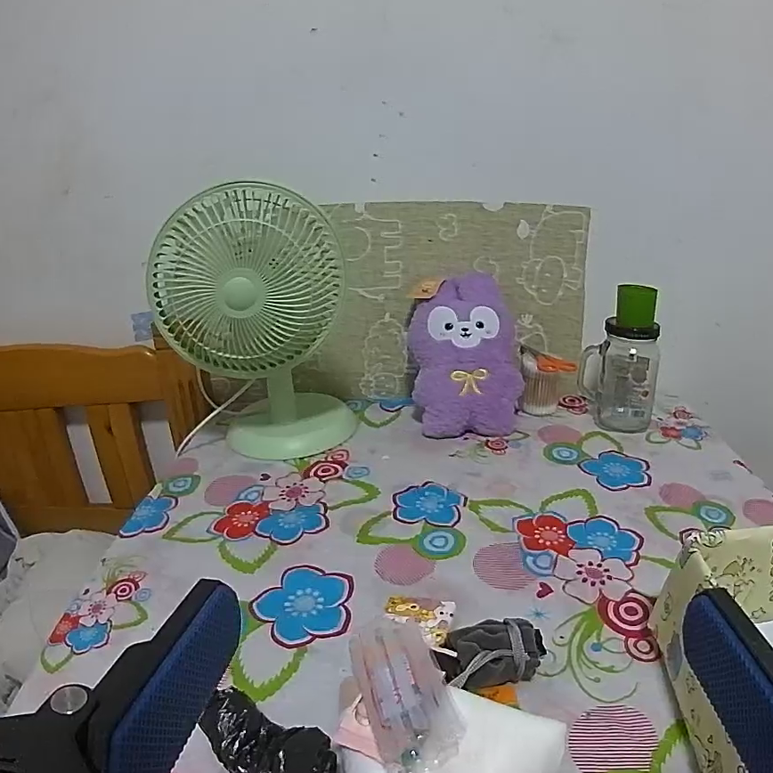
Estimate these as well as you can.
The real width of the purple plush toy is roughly 5.0 inches.
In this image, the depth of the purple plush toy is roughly 27.2 inches.
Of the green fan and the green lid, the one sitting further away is the green lid.
